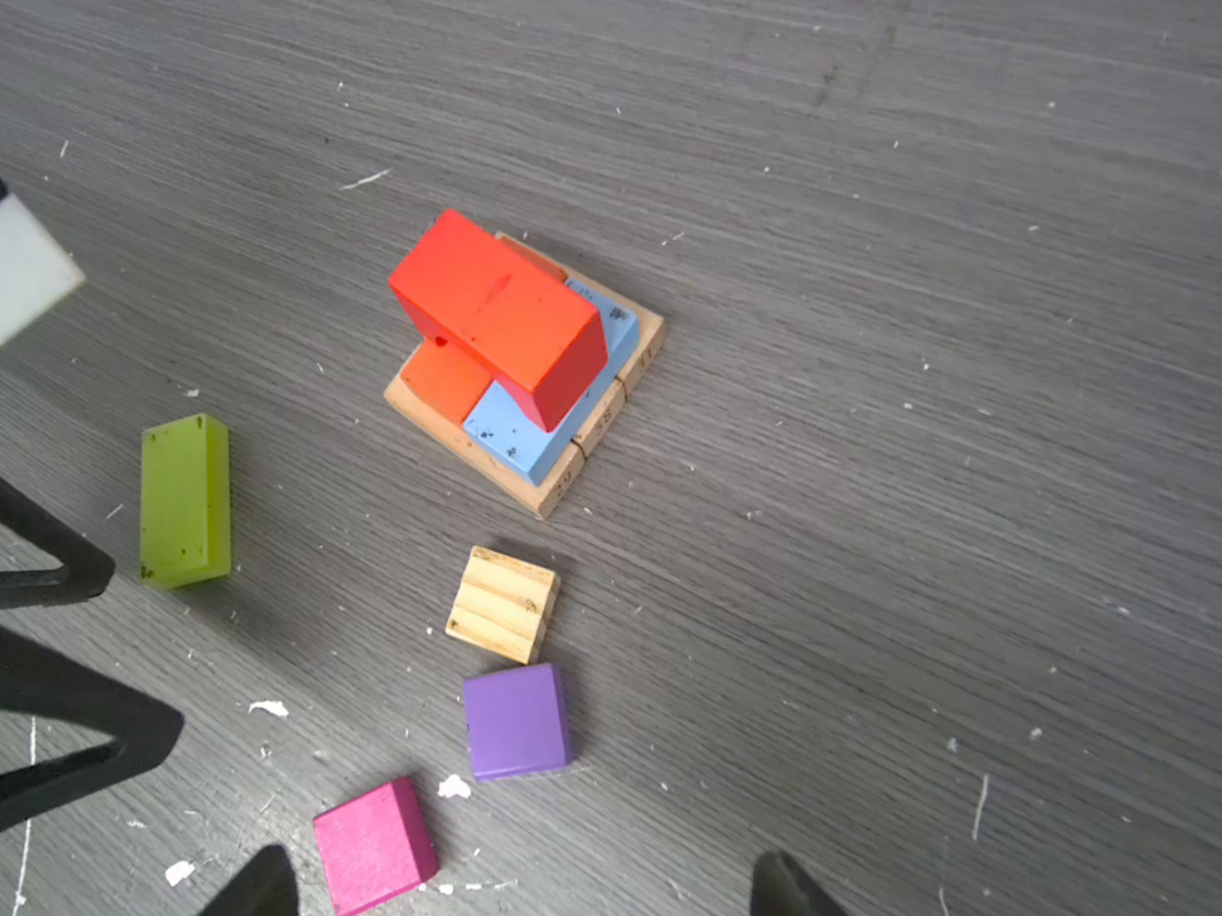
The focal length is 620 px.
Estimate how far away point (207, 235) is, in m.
0.29
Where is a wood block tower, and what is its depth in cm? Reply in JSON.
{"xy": [519, 352], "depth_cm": 17.0}
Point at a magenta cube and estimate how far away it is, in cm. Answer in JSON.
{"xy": [374, 848], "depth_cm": 19.2}
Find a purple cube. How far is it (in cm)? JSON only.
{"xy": [517, 721], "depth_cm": 19.2}
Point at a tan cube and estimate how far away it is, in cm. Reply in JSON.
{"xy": [503, 603], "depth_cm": 20.3}
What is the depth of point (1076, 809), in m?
0.17
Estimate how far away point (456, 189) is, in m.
0.27
